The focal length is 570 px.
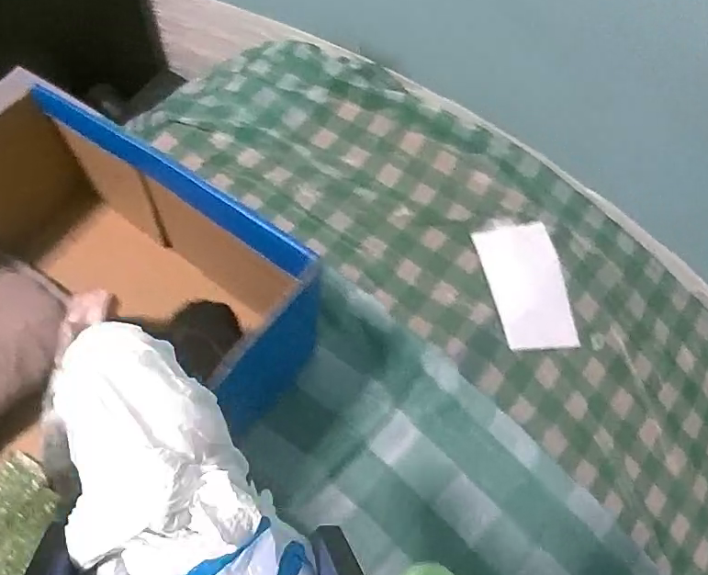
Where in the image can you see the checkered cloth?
(539,446)

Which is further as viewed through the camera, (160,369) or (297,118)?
(297,118)

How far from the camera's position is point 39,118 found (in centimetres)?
32.0

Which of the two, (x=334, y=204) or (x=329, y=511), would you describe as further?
(x=334, y=204)

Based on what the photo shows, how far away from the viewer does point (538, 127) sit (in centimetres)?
80.1

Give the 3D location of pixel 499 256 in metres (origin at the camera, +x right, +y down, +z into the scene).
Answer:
(0.209, -0.049, 0.795)

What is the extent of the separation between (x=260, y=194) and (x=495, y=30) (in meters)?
0.423

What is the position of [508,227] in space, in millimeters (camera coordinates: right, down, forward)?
(231, -93, 818)

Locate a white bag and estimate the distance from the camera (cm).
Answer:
(190, 529), 8.7 cm

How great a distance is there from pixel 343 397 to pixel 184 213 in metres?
0.143

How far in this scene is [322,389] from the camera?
0.340 meters

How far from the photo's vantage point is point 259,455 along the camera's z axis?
12.43 inches

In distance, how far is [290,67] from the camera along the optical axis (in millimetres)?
922

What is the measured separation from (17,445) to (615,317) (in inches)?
29.95

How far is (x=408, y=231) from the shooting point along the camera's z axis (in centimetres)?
82.2

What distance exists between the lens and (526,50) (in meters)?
0.710

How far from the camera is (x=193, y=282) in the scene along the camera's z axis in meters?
0.366

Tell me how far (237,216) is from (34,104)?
17.3cm

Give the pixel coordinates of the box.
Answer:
(273,345)
